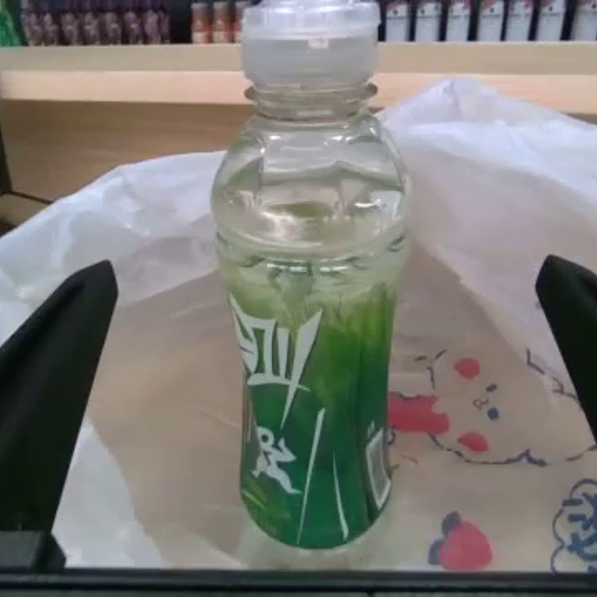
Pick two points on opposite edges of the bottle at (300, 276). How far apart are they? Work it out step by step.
True span ≈ 5.8 cm
Edges: (223, 276), (398, 276)
Apparent span = 398 - 223 = 175 px
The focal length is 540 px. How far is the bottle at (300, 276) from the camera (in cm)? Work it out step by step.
Depth = focal length × true span / apparent span = 540 × 5.8 / 175 = 17.9 cm
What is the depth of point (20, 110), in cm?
48.0
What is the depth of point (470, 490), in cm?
28.9
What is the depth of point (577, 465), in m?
0.290
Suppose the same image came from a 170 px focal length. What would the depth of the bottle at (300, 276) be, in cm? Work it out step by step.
Depth = focal length × true span / apparent span = 170 × 5.8 / 175 = 5.6 cm
